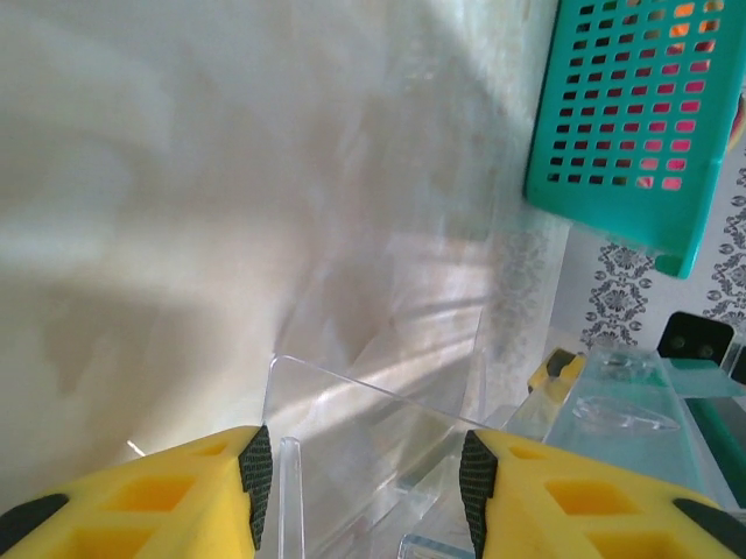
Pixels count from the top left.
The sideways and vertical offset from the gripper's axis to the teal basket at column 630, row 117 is 15.6cm right and 4.2cm up.
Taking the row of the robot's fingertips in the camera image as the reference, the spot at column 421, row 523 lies below it.
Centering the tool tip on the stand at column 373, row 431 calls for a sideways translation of 0.2cm right.
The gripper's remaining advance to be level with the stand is 7.3cm.
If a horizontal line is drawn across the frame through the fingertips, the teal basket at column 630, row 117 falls above it.
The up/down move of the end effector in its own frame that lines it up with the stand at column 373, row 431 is 6.5cm down.
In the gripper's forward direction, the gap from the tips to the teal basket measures 21.9cm.
